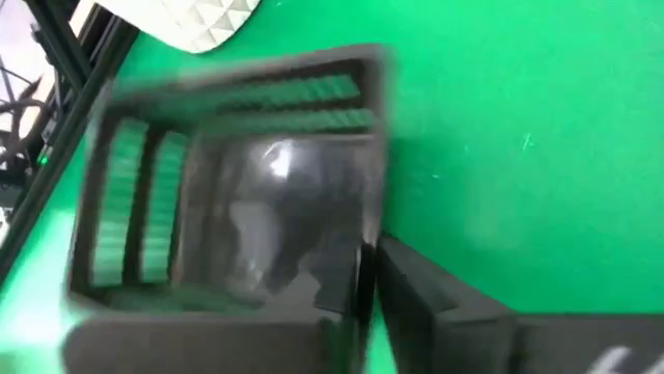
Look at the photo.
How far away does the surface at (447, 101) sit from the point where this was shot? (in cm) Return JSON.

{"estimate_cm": 15}

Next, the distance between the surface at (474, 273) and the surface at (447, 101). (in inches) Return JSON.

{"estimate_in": 3}

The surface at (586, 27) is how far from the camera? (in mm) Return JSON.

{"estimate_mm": 123}

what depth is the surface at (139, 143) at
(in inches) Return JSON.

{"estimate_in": 6}

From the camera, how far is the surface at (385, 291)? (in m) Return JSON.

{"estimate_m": 0.09}

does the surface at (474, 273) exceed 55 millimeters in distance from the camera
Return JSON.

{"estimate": true}

